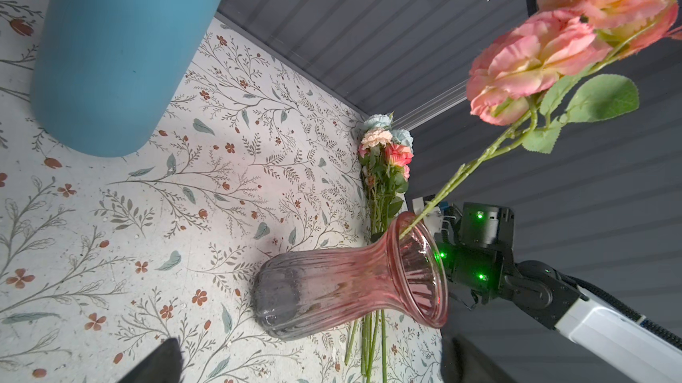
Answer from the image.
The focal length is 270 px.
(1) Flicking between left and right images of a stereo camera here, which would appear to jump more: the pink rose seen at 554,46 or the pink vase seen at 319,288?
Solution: The pink rose
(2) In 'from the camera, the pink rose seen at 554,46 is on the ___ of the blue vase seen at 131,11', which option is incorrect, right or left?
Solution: Left
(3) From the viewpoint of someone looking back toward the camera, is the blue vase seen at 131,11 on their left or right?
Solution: Right
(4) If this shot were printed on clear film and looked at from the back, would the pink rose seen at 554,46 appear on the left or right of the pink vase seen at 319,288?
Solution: Left
